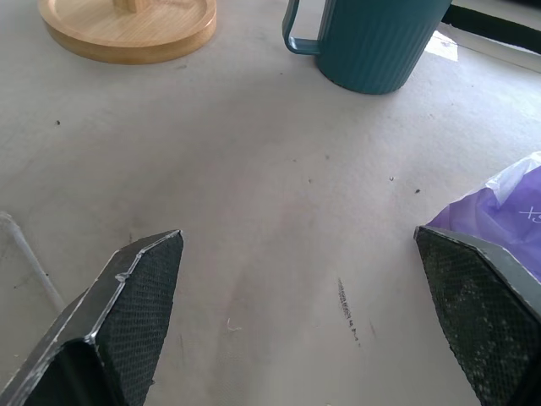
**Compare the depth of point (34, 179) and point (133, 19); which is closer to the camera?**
point (34, 179)

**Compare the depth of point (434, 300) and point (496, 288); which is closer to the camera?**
point (496, 288)

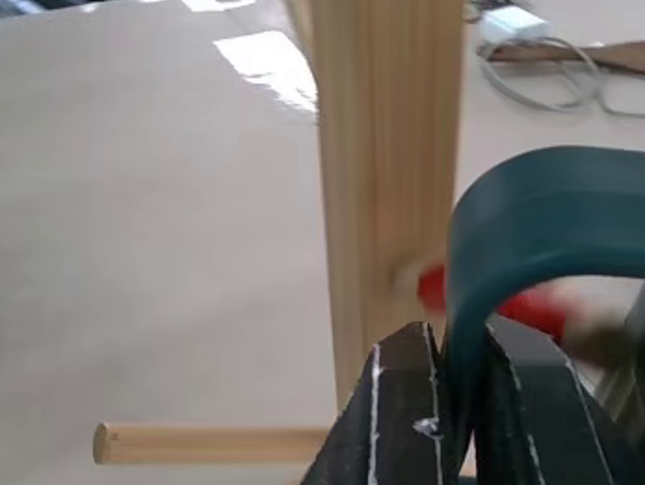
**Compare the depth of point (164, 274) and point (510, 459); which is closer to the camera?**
point (510, 459)

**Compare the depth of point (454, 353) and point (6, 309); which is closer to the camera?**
point (454, 353)

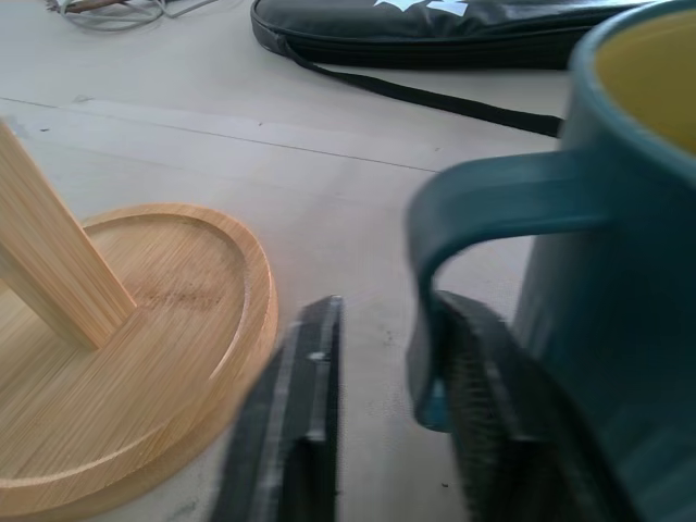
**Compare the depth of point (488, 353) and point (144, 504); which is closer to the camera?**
point (488, 353)

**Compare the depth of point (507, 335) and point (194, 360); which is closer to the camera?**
point (507, 335)

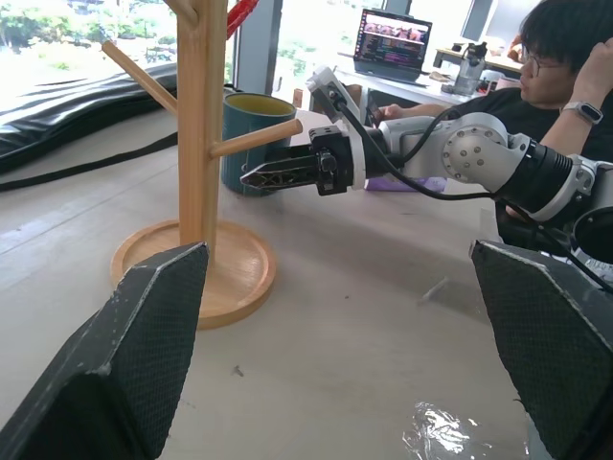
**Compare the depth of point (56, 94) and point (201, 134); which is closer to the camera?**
point (201, 134)

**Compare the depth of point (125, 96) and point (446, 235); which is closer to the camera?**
point (446, 235)

